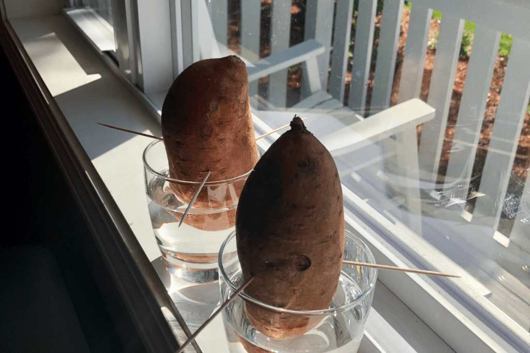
Of the point at (x=428, y=205) and the wooden toothpick at (x=397, y=268), the more distant from the viewpoint is the point at (x=428, y=205).
Of the clear drinking glass at (x=199, y=221) and the glass tumbler rim at (x=302, y=312), the more distant from the viewpoint is the clear drinking glass.
The straight-line distance between the light brown sweet potato at (x=291, y=230) and the wooden toothpick at (x=397, y=268) is 7.4 cm.
From the camera's viewpoint, the closer of the point at (x=254, y=296) and the point at (x=193, y=156) is the point at (x=254, y=296).
